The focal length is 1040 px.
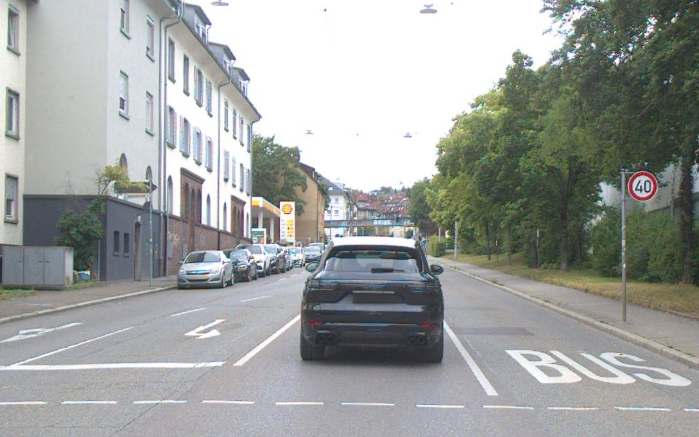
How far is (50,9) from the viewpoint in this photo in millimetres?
39668

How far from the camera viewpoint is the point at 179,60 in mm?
52356

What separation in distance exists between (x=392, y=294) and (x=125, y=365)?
150 inches

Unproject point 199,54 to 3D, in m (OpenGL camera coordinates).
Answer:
(-7.94, 8.26, -56.07)

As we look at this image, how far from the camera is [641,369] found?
46.1 feet

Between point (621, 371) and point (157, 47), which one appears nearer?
point (621, 371)

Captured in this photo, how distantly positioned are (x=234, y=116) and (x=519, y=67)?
30818 mm

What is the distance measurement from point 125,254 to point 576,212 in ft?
70.5

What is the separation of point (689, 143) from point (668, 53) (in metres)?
2.55

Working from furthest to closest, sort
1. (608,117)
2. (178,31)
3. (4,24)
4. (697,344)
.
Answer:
(178,31), (4,24), (608,117), (697,344)

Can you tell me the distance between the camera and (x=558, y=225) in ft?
151

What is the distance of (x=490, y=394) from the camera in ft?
37.0

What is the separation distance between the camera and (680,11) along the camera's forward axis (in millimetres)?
23076

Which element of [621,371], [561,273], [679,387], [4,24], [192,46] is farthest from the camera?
[192,46]

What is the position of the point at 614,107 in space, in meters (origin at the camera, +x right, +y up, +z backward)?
(6.47, 2.59, -25.01)

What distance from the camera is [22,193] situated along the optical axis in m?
39.0

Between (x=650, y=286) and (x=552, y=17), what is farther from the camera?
(x=650, y=286)

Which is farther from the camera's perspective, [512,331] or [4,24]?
[4,24]

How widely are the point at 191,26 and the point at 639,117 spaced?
37.4 metres

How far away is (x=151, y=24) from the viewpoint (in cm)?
4649

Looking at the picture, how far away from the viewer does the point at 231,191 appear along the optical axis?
2712 inches

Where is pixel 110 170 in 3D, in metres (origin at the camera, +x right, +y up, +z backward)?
(-8.35, 1.58, -37.07)

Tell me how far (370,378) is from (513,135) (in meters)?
31.7
